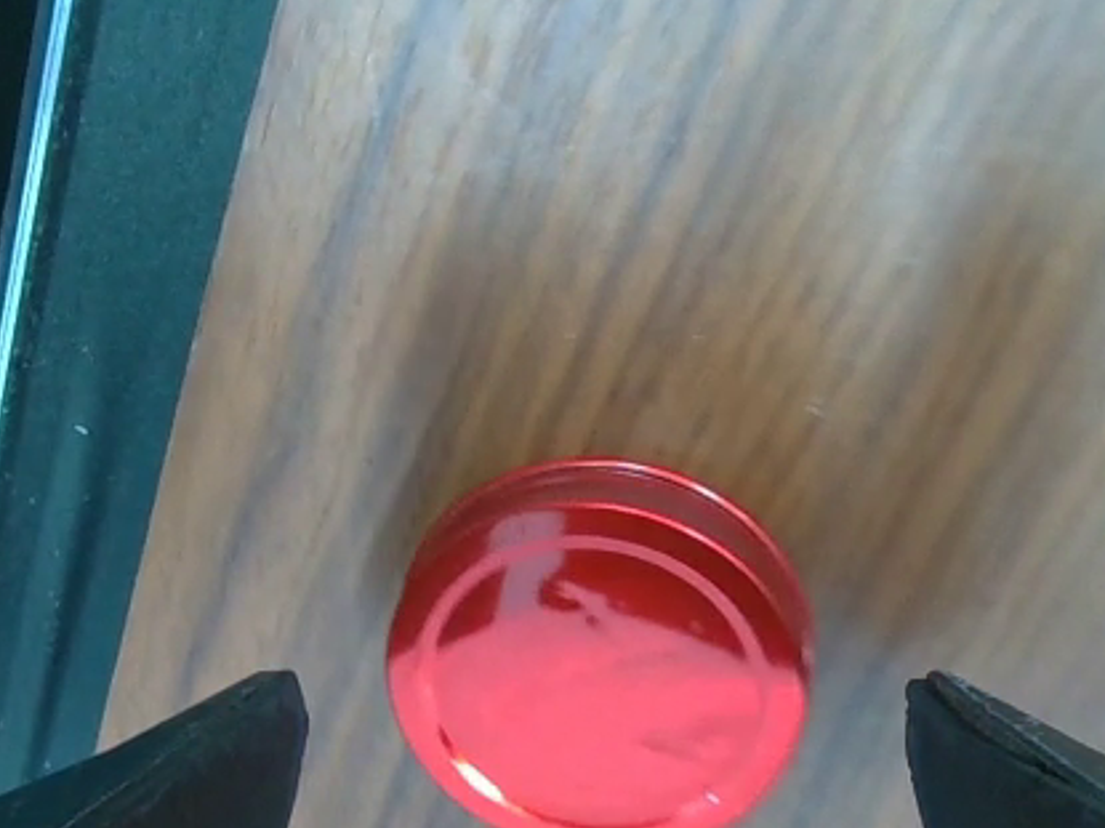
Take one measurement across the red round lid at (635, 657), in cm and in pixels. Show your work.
Real span ≈ 5.8 cm
Edge pixels: (390, 657), (808, 657)
Span in pixels = 808 - 390 = 418 px
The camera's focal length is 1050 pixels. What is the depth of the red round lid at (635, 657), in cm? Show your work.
Depth = focal length × real span / span in pixels = 1050 × 5.8 / 418 = 14.6 cm
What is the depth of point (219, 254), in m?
0.145
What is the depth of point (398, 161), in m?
0.136
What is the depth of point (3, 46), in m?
0.136
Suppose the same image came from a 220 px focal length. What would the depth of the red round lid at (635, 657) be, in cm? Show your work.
Depth = focal length × real span / span in pixels = 220 × 5.8 / 418 = 3.1 cm
